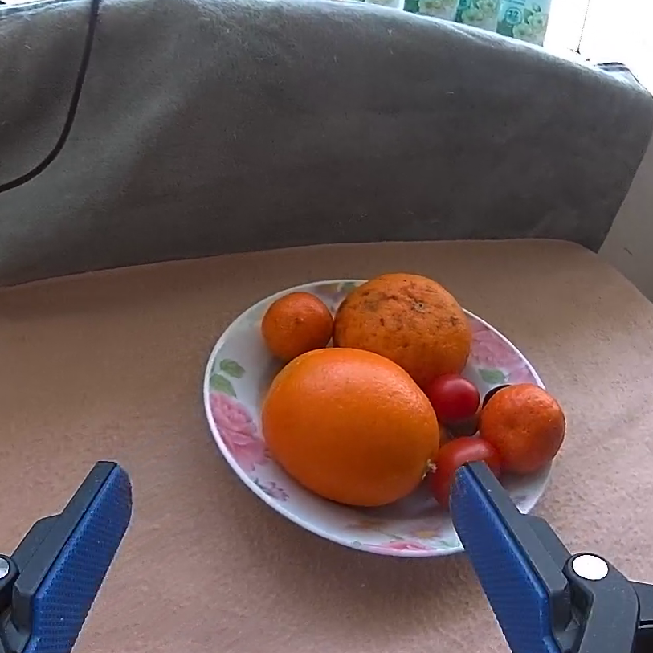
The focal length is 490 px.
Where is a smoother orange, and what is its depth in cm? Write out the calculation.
Pixel: (347, 423)
Opposite edges: (272, 385), (427, 465)
Span in pixels = sqrt((427 - 272)^2 + (465 - 385)^2) = 174 px
Real span ≈ 7.1 cm
Distance from the camera = focal length * real span / span in pixels = 490 * 7.1 / 174 = 20.0 cm
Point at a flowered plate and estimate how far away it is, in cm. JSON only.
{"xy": [414, 524], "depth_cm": 19.2}
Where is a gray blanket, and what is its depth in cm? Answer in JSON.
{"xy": [240, 122], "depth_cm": 26.6}
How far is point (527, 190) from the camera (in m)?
0.382
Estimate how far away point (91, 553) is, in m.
0.087
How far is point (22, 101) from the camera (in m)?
0.224
